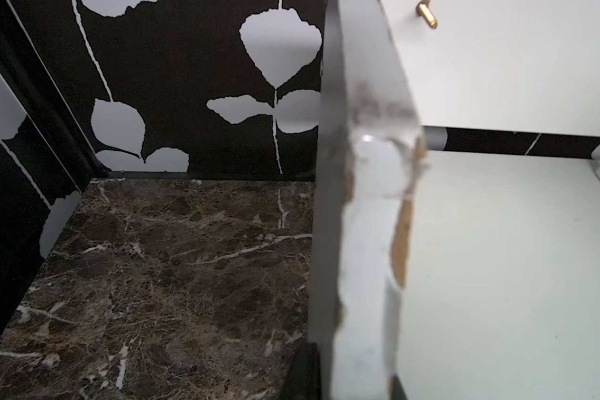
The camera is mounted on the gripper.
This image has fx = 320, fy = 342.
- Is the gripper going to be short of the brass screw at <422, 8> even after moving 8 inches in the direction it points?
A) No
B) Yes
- A)
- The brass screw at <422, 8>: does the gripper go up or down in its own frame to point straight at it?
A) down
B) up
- B)
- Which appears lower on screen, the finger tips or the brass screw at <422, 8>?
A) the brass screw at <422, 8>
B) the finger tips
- B)
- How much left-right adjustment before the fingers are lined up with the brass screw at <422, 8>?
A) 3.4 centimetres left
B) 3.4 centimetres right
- B)
